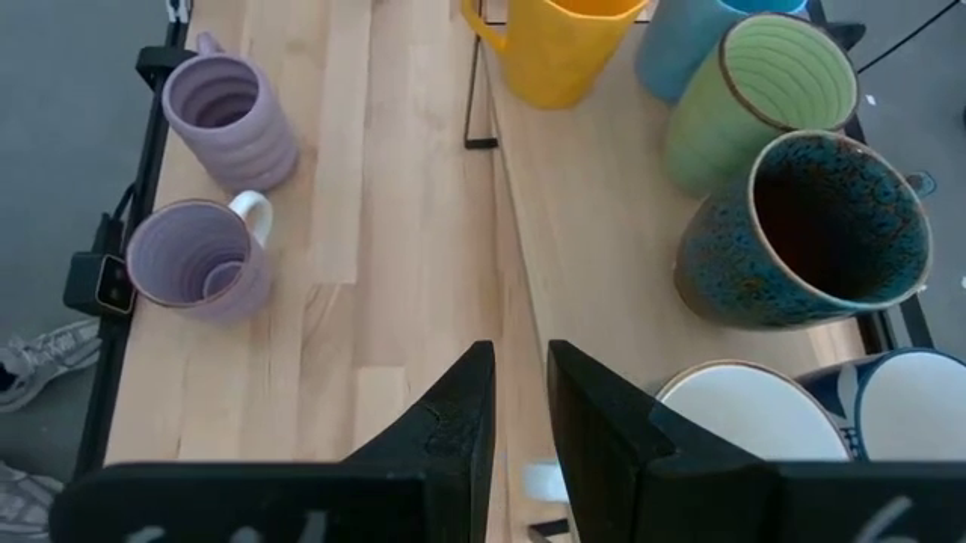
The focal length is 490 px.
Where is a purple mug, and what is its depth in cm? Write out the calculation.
Pixel: (222, 110)
Opposite edges: (190, 148), (269, 85)
Span in pixels = sqrt((269 - 190)^2 + (148 - 85)^2) = 101 px
Actual span ≈ 8.4 cm
Depth = focal length * actual span / span in pixels = 490 * 8.4 / 101 = 40.8 cm
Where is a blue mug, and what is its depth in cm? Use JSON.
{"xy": [891, 394], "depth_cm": 22.4}
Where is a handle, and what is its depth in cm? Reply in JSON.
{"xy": [249, 204], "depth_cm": 39.2}
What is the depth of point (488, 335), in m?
0.467
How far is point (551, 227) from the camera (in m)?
0.349
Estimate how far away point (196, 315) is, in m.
0.366
